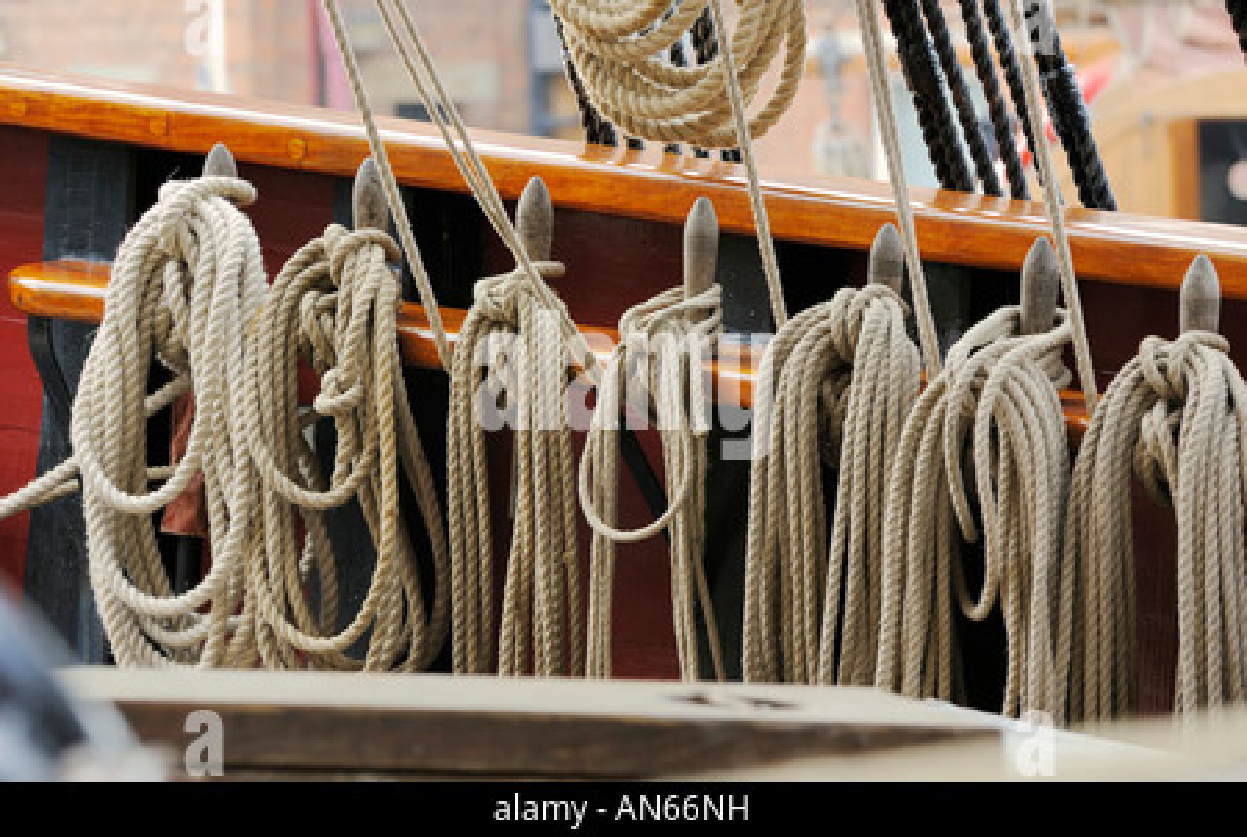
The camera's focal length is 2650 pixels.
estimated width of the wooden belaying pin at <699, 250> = 0.04 m
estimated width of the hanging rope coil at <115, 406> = 0.22 m
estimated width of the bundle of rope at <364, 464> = 0.25 m
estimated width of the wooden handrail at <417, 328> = 0.09 m
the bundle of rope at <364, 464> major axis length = 0.70 m
